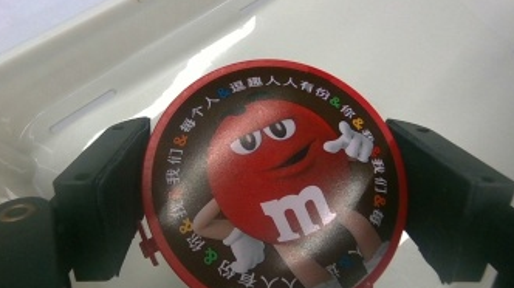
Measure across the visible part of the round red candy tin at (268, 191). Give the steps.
Physical size ≈ 6.3 cm
Opposite edges: (144, 191), (406, 191)
Apparent size = 406 - 144 = 262 px
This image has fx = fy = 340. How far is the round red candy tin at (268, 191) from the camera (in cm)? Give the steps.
Distance = focal length * physical size / apparent size = 340 * 6.3 / 262 = 8.2 cm
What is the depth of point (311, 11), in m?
0.20
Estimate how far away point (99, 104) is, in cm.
16.4
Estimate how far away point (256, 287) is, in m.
0.07
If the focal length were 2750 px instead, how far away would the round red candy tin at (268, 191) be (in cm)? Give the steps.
Distance = focal length * physical size / apparent size = 2750 * 6.3 / 262 = 66.1 cm
